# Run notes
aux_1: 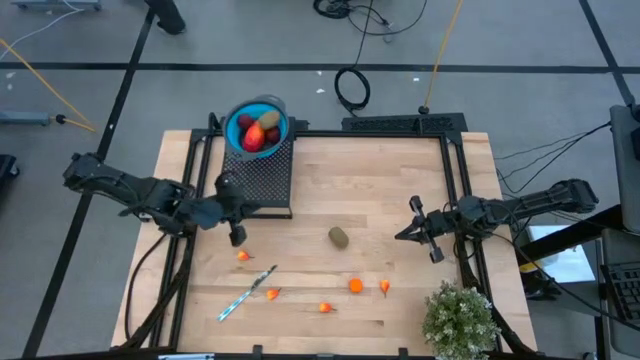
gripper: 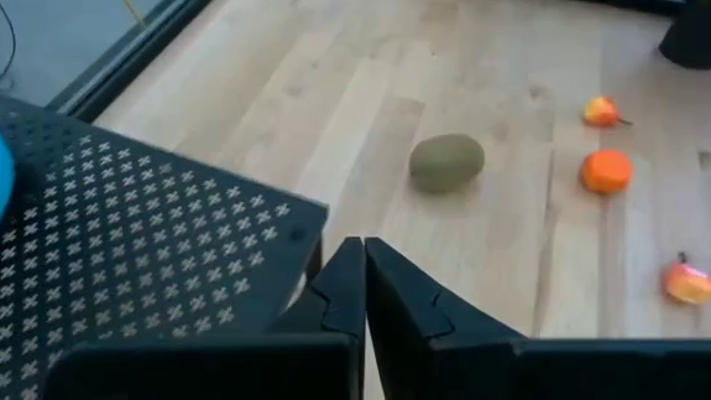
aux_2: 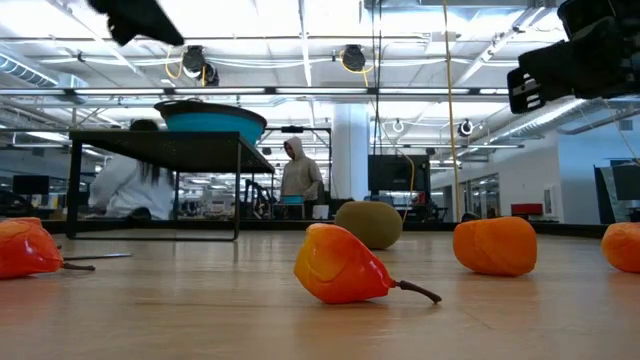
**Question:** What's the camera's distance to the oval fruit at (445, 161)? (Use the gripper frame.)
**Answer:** 364 millimetres

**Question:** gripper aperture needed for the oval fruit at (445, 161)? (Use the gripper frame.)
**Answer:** 69 millimetres

